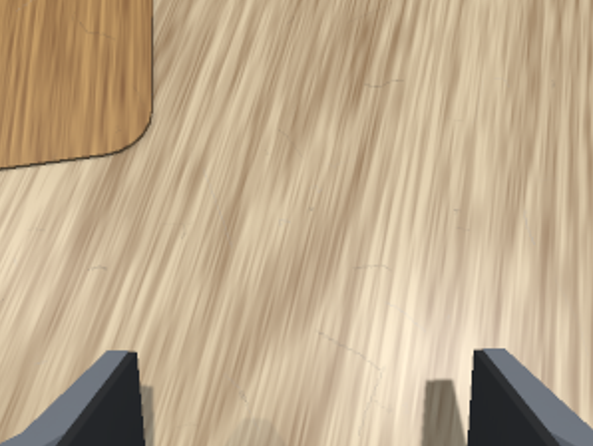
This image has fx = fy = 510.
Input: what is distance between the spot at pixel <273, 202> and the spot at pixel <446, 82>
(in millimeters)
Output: 64 mm
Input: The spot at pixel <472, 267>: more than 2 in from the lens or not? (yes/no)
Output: yes
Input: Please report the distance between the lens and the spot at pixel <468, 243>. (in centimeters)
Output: 13.1 cm
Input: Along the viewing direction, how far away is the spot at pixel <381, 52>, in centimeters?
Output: 15.8 cm
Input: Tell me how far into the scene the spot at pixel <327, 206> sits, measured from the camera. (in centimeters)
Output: 13.9 cm
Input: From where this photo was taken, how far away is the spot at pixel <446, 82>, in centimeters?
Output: 15.2 cm
